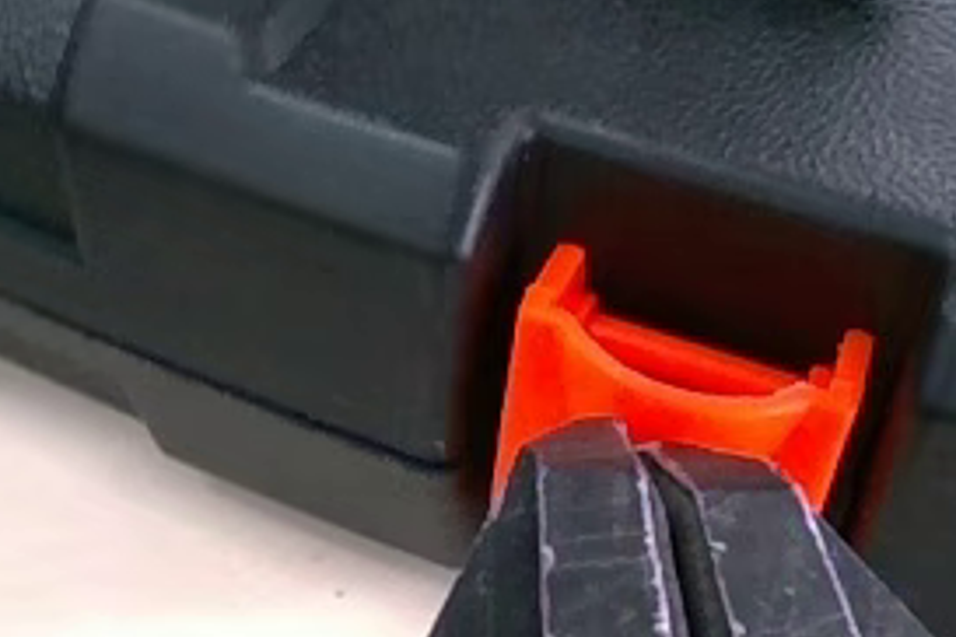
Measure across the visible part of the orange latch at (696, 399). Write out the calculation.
Real size ≈ 2.9 cm
Endpoints: (509, 368), (851, 425)
Size in the image = √((851 - 509)² + (425 - 368)²) = 347 px
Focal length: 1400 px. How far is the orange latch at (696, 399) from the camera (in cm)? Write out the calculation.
Distance from the camera = focal length × real size / size in the image = 1400 × 2.9 / 347 = 11.7 cm
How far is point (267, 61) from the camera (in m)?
0.12
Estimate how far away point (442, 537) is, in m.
0.15
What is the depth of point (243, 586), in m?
0.16
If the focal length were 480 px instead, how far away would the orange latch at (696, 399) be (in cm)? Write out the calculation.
Distance from the camera = focal length × real size / size in the image = 480 × 2.9 / 347 = 4.0 cm
